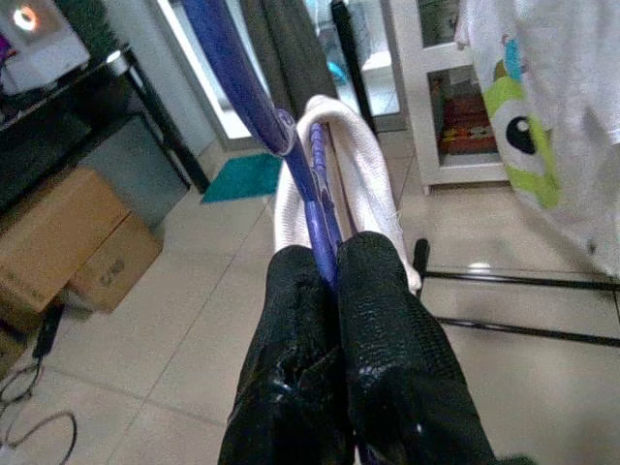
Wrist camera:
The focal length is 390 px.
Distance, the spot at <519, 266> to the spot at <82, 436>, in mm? 1152
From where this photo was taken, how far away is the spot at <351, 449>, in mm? 62
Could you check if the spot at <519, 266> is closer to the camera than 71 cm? No.
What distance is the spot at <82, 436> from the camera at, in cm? 92.5
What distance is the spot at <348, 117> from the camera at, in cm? 14.8
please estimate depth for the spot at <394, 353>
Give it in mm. 58
